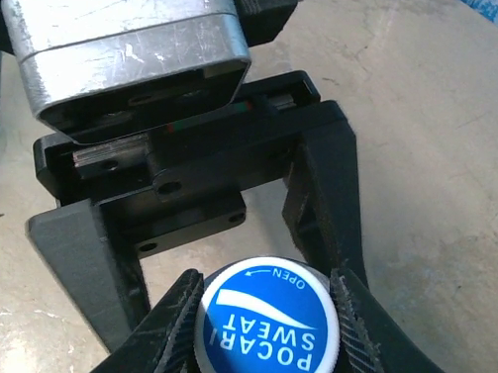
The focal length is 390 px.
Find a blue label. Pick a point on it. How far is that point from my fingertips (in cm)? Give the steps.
Where the fingertips would meet: at (268, 289), depth ≈ 9.6 cm
Blue label: at (265, 332), depth ≈ 7.5 cm
Forward = object depth − fingertip depth = 7.5 − 9.6 = -2.1 cm
Right of the fingertips ≈ -0.1 cm
Down from the fingertips ≈ 0.2 cm
Total distance = √(forward² + right² + down²) = √((-2.1)² + (-0.1)² + 0.2²) = 2.1 cm
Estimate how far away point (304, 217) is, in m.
0.14
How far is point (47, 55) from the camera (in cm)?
6.7
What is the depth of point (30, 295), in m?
0.28
